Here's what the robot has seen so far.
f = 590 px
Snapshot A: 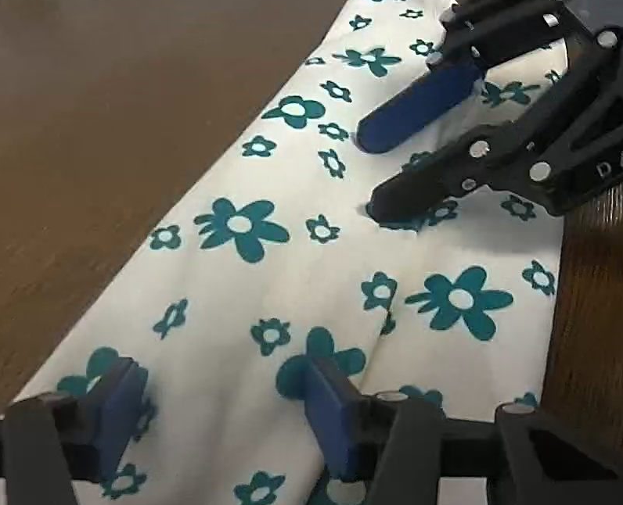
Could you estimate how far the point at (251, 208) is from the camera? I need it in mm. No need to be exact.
205 mm

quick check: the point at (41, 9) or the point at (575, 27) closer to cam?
The point at (575, 27)

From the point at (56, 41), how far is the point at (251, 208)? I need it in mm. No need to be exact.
252 mm

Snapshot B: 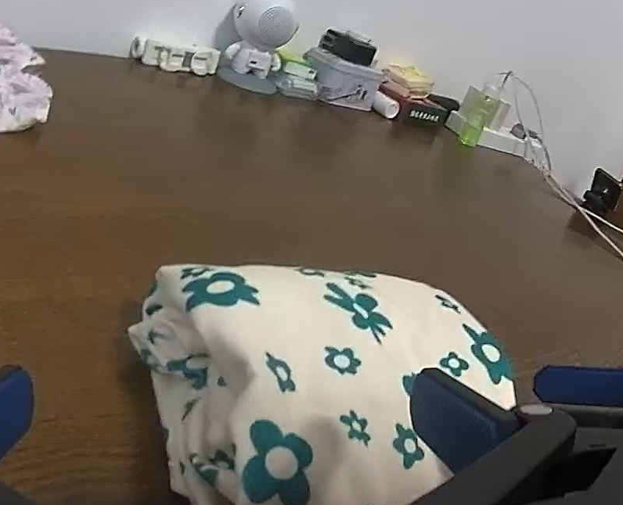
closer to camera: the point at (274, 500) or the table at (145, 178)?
The point at (274, 500)

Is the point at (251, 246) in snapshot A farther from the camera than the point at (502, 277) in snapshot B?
Nope

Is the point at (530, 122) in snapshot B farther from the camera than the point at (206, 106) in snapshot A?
Yep

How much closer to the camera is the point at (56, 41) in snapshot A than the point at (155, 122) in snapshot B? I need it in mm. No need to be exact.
159 mm

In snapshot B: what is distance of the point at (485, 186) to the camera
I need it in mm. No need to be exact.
760 mm

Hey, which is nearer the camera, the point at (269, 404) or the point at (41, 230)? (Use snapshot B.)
The point at (269, 404)

